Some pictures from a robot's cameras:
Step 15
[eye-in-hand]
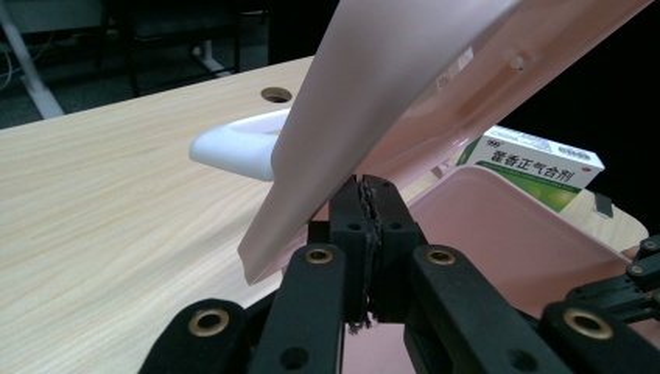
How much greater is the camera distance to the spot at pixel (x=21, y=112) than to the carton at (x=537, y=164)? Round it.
approximately 92 centimetres
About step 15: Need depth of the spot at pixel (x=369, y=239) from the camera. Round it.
approximately 8 centimetres
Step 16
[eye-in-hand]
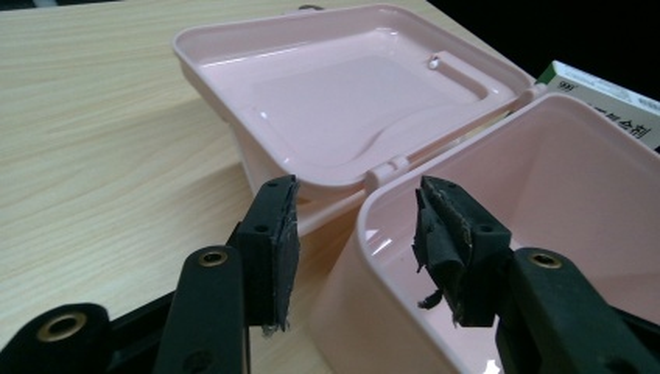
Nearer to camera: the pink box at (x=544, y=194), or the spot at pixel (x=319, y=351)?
the spot at pixel (x=319, y=351)
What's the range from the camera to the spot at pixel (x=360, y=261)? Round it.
approximately 13 centimetres
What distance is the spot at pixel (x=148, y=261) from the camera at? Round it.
approximately 22 centimetres
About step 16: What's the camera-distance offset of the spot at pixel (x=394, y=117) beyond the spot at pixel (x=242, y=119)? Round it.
approximately 6 centimetres
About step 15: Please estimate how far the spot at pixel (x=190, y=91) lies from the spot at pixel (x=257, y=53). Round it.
approximately 168 centimetres
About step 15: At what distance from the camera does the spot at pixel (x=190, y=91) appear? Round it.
approximately 51 centimetres
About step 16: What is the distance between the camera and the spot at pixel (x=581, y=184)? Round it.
approximately 25 centimetres
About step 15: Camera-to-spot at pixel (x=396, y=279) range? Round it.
approximately 8 centimetres
